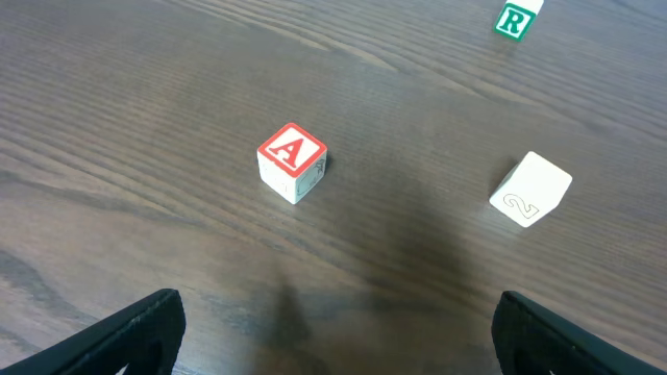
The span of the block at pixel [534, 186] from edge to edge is 3.2 cm.
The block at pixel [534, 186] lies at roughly 20.1 cm from the camera.
